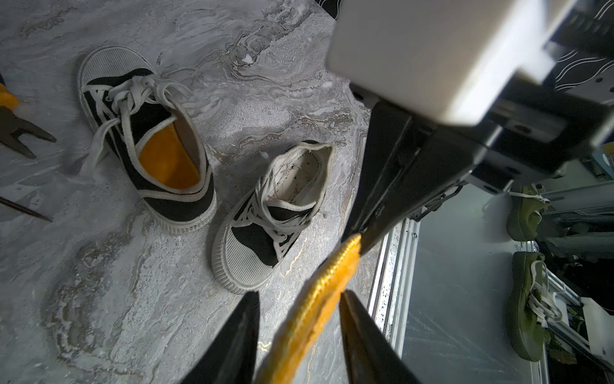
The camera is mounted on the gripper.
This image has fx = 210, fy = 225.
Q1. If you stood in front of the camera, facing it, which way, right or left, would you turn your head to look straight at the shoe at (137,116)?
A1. Right

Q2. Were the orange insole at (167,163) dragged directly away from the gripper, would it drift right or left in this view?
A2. Left

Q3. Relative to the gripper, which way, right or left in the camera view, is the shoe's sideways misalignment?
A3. Left

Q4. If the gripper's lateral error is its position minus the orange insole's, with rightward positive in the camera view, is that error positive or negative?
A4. Positive

